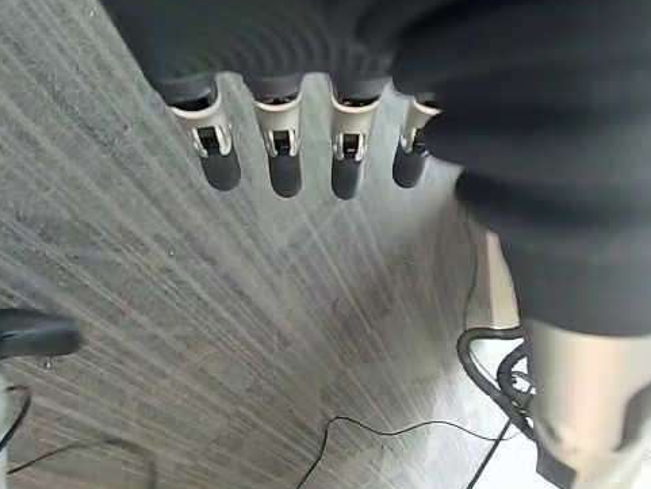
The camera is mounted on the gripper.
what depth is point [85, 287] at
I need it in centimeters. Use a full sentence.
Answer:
The camera is separated from point [85, 287] by 69.0 centimeters.
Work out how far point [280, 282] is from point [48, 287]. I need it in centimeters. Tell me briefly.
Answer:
Straight-line distance, point [280, 282] to point [48, 287]: 46.4 centimeters.
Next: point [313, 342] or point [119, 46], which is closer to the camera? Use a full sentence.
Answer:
Looking at point [313, 342] and point [119, 46], the camera sits closer to point [119, 46].
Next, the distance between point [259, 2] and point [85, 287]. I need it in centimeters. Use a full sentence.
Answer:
The distance of point [259, 2] from point [85, 287] is about 73.4 centimeters.
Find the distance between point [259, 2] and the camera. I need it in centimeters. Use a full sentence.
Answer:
Point [259, 2] has a depth from the camera of 6.5 centimeters.
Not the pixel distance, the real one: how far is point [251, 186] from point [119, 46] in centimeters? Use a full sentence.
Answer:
The distance separating point [251, 186] and point [119, 46] is roughly 30.6 centimeters.
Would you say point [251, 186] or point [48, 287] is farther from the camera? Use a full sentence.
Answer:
Of the pair point [251, 186] and point [48, 287], the one farther out is point [251, 186].
